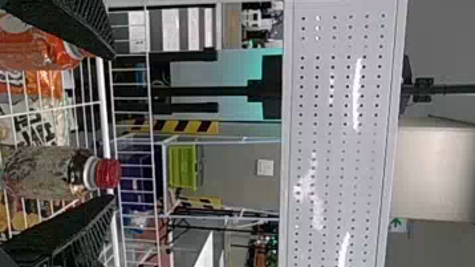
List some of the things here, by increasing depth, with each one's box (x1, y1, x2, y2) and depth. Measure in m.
- plastic bottle with red cap: [4, 146, 122, 201], 0.324 m
- green plastic crate: [169, 145, 198, 191], 2.003 m
- green exit sign: [389, 218, 409, 232], 2.982 m

